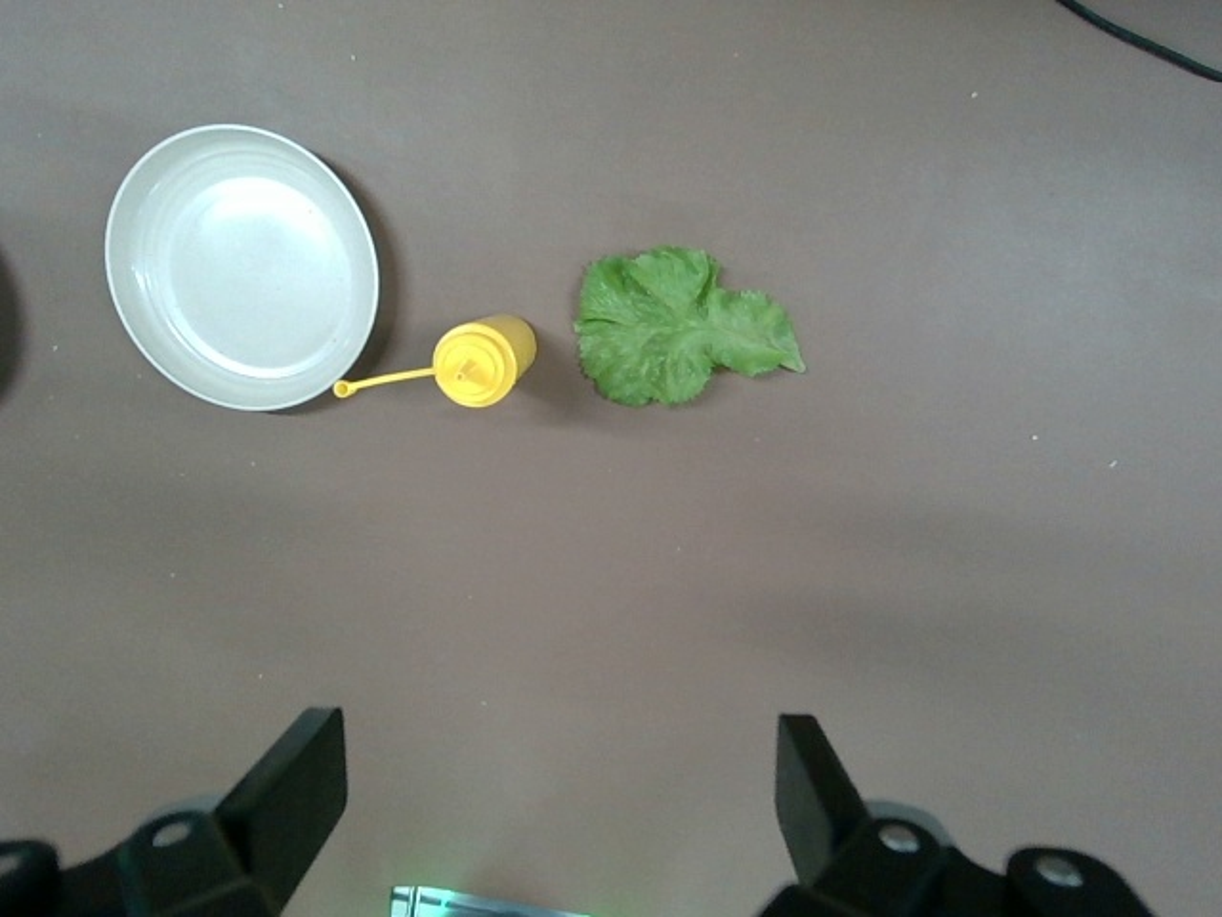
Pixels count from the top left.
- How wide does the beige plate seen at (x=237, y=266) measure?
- 20.0 cm
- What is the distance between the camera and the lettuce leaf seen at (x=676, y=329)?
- 53.8 cm
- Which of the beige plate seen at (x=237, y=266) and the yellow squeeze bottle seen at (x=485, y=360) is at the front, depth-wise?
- The yellow squeeze bottle
